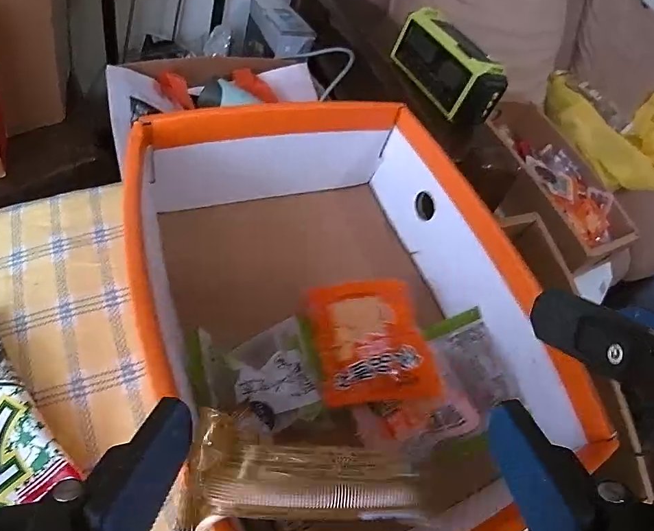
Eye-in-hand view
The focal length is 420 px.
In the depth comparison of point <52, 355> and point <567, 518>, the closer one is point <567, 518>.
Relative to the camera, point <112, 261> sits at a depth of 0.230 m.
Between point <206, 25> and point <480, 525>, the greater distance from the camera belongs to point <206, 25>.
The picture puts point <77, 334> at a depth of 0.199 m.
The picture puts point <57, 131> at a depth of 0.513 m.
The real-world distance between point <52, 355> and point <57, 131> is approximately 0.481 m.
